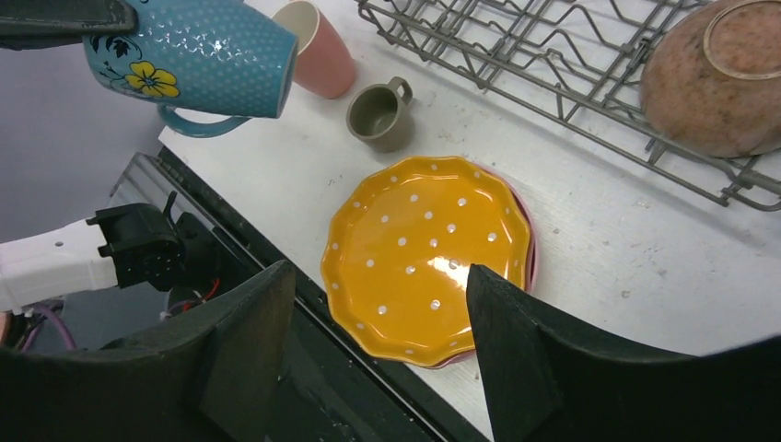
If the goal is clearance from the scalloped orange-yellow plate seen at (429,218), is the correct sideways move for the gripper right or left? left
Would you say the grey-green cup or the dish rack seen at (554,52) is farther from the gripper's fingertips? the dish rack
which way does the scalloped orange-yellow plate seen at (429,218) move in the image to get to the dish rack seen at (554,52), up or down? up
